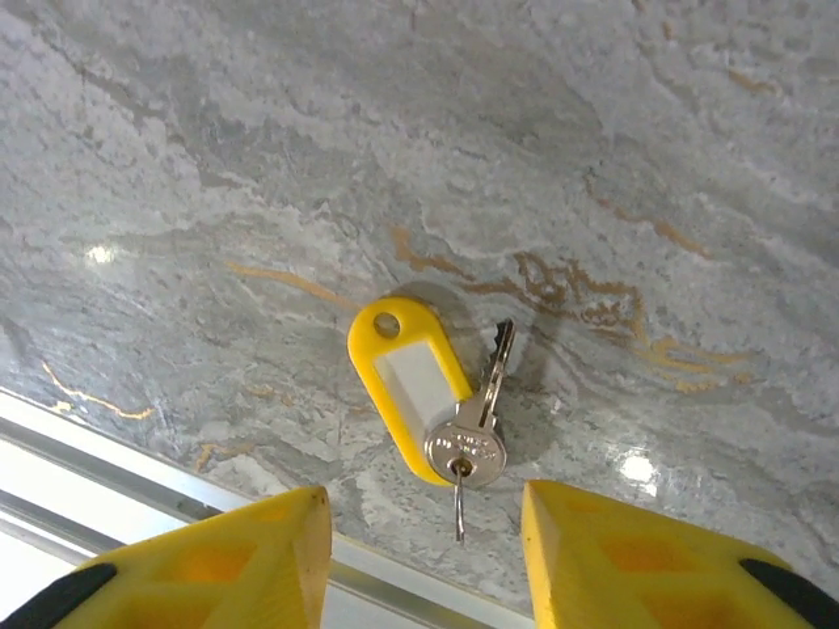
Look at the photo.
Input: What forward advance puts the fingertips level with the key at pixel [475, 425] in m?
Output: 0.026 m
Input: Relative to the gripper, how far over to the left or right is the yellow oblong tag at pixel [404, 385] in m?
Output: left: 0.005 m
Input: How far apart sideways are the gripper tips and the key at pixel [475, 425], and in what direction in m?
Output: right: 0.011 m
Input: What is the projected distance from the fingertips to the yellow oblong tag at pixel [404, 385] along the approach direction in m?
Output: 0.031 m
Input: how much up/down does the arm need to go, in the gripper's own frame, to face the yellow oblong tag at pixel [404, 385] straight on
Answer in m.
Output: up: 0.006 m
